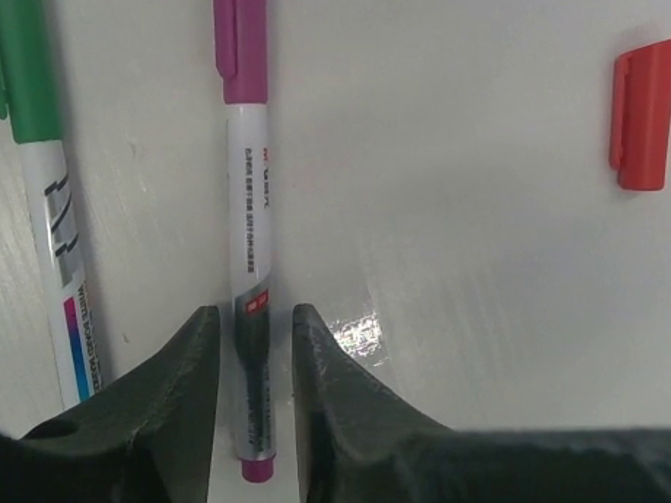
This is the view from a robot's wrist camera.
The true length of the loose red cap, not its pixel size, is 40 mm.
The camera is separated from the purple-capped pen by 140 mm.
